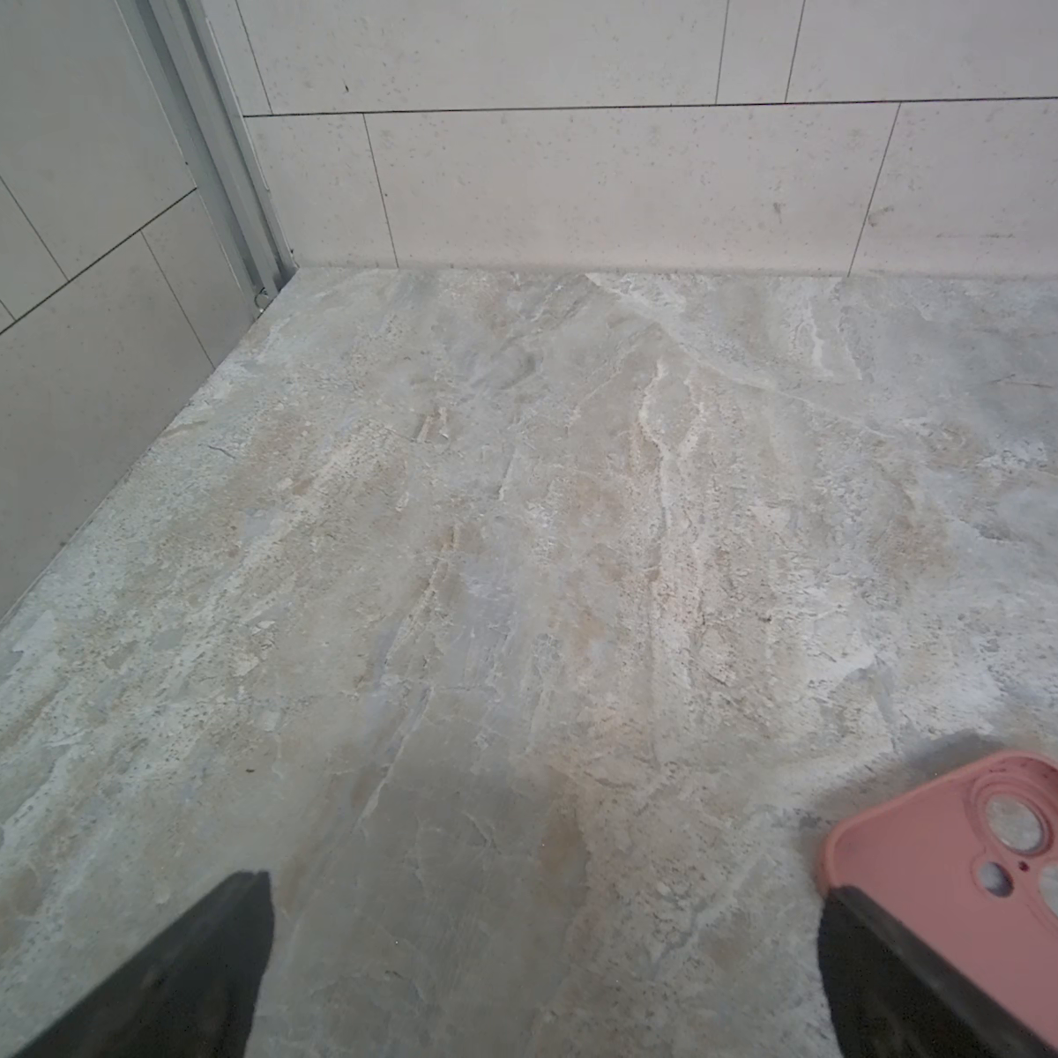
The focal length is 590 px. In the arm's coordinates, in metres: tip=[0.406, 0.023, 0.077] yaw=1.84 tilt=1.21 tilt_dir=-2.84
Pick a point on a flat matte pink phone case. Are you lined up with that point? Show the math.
Flat matte pink phone case: pixel (940, 880)
Where the gripper would land, going straight down: (561, 990)
Error right in the picture ≈ 0.099 m
Error up in the picture ≈ 0.020 m
Picture right, in the arm's axes = (cos(yaw), sin(yaw)) = (cos(1.84), sin(1.84)) = (-0.266, 0.964)
Picture up, in the arm's axes = (-sin(yaw), cos(yaw)) = (-0.964, -0.266)
Move = error right × picture right + error up × picture up = 0.099 × (-0.266, 0.964) + 0.020 × (-0.964, -0.266) = (-0.046, 0.090) m
New position = tip + move = (0.406, 0.023) + (-0.046, 0.090) = (0.360, 0.113) m
Length of the move = √((-0.046)² + 0.090²) = 0.101 m
Lined up (within 0.02 m)? 0.101 ≥ 0.02, so no
